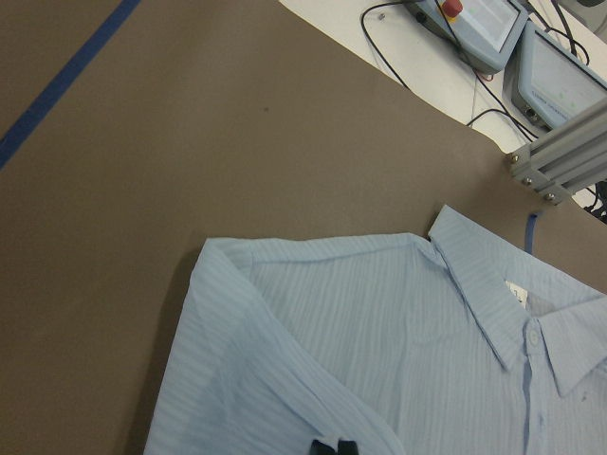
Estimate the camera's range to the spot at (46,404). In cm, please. 20.7cm
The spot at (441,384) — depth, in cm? 31.3cm
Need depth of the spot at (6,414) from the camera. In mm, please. 199mm
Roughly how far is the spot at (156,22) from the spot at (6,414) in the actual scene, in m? 0.269m
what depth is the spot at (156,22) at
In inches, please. 12.7in
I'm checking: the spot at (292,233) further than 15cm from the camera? Yes
